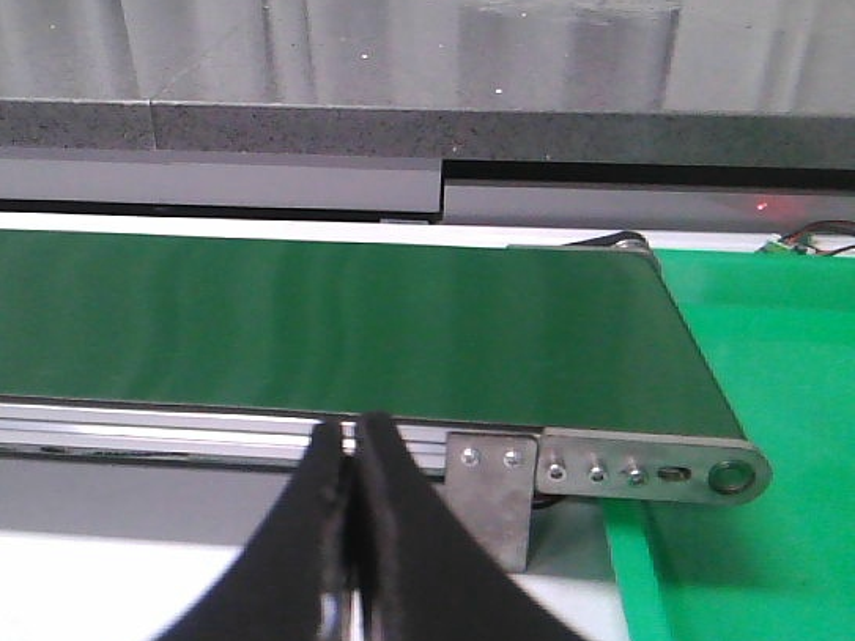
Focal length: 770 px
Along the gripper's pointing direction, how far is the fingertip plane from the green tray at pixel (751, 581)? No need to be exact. 0.14 meters
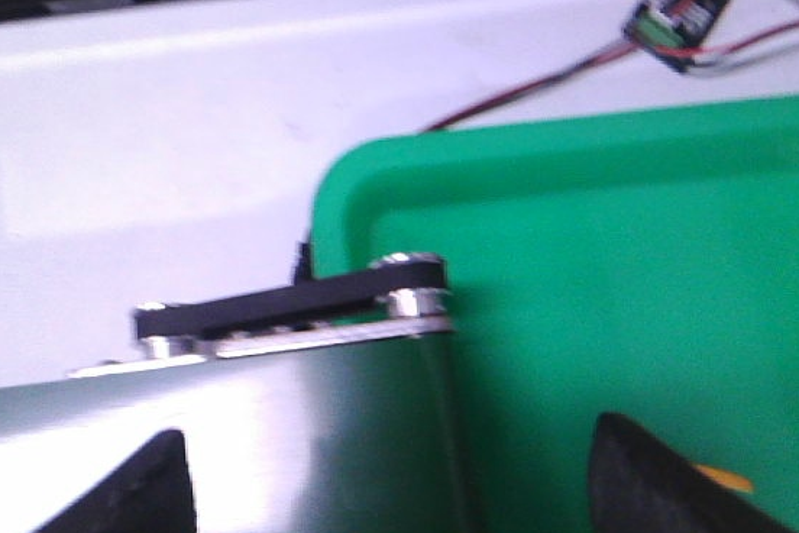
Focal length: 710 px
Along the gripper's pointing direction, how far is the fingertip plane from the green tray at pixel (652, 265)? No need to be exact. 0.19 meters
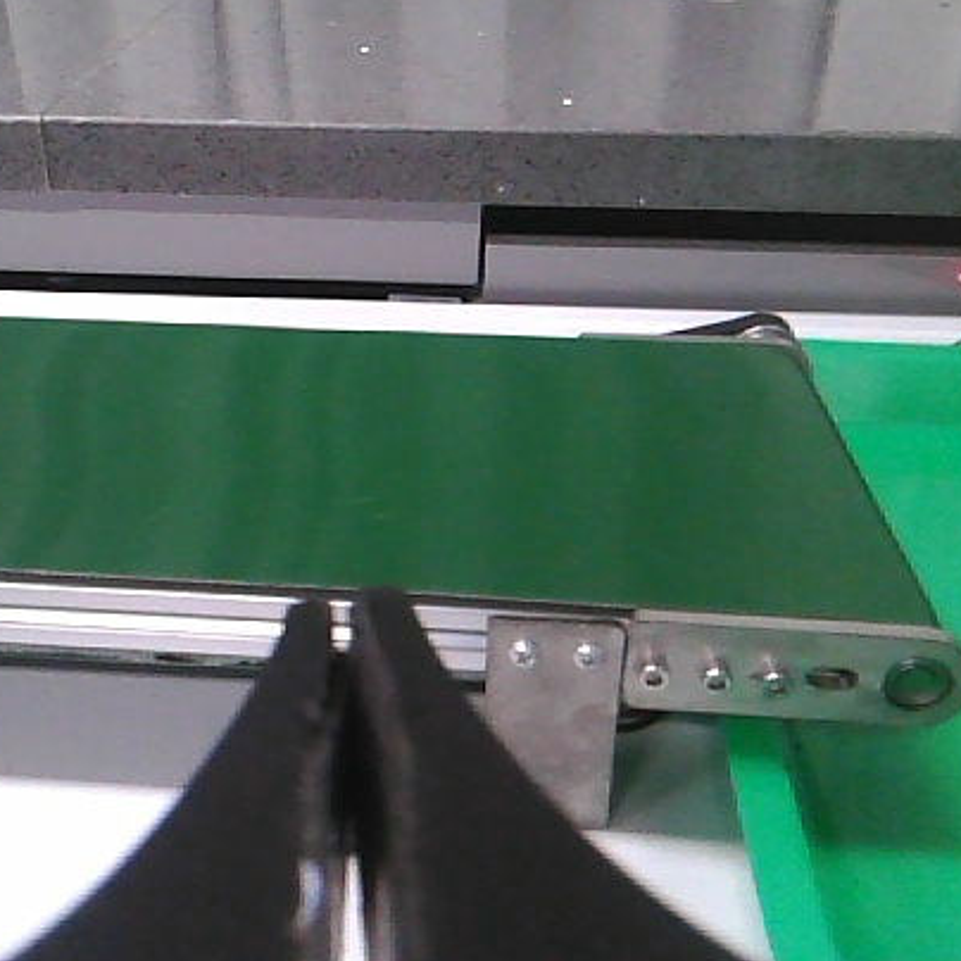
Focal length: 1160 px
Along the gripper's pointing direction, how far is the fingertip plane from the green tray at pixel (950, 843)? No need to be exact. 0.14 meters
